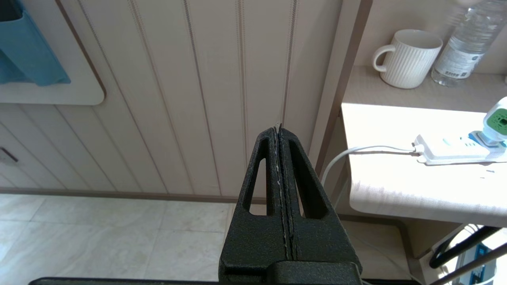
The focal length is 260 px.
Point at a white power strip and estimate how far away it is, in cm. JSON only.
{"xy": [449, 149], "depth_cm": 40.6}
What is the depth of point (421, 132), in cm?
46.5
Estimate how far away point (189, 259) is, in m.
0.986
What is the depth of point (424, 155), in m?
0.425
